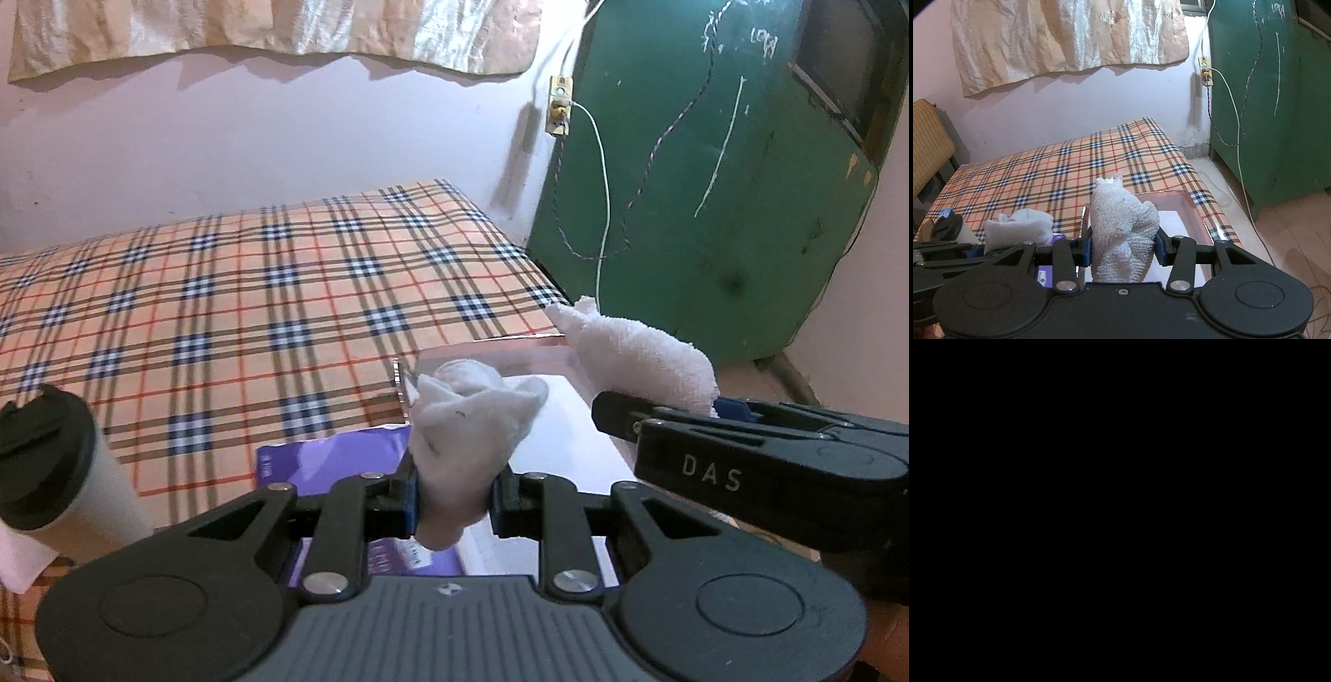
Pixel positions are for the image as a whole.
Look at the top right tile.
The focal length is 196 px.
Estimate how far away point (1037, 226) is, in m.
0.15
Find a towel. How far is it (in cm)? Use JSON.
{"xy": [1122, 224], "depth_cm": 10.6}
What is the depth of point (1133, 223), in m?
0.11
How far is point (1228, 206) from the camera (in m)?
0.85
